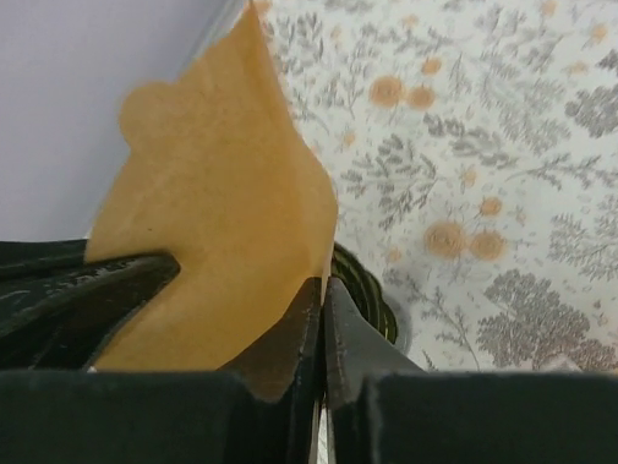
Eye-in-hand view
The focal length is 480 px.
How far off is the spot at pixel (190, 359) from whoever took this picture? approx. 16.2 centimeters
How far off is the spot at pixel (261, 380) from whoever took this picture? approx. 7.4 centimeters
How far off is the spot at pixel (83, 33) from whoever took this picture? approx. 56.7 centimeters
